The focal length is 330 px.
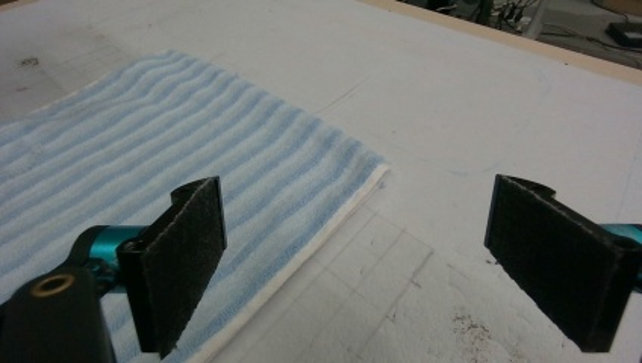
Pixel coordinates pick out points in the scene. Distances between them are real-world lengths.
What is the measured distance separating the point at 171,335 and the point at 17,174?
9.65 inches

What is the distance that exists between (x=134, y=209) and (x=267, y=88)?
0.497 ft

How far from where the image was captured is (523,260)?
85 millimetres

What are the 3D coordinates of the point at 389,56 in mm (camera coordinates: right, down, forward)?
(69, -124, 327)

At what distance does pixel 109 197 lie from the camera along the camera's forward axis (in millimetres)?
213

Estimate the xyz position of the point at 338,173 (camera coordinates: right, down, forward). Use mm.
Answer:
(12, -5, 225)

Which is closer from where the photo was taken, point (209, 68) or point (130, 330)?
point (130, 330)

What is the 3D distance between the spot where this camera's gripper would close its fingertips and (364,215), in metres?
0.09

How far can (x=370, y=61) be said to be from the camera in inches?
12.67

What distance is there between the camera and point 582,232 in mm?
67

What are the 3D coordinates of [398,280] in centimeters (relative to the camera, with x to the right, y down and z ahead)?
(4.2, 5.3, 17.5)

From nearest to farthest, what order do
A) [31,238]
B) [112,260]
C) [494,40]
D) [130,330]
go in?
[112,260]
[130,330]
[31,238]
[494,40]

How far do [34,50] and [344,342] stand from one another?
1.429ft

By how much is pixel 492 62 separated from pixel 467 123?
0.340 feet

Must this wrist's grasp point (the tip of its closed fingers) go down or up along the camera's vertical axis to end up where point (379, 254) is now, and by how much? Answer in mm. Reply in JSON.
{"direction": "down", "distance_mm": 35}

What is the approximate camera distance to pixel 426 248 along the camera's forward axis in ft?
0.61

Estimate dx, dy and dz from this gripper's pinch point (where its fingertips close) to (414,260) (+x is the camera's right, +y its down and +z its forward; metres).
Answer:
(0.043, 0.038, 0.069)

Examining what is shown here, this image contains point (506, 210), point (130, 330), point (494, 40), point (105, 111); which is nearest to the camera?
point (506, 210)

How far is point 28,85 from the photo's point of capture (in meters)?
0.31

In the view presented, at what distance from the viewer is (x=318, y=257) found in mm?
185

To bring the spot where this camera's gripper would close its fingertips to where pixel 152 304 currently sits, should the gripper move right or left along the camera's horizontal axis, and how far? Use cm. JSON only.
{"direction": "left", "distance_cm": 4.1}

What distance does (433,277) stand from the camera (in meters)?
0.17

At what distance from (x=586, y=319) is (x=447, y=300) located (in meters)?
0.10

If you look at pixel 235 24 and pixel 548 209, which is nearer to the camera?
pixel 548 209

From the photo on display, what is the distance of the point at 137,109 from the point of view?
0.28m

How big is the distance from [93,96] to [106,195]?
0.13 m

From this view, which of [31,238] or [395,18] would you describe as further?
[395,18]
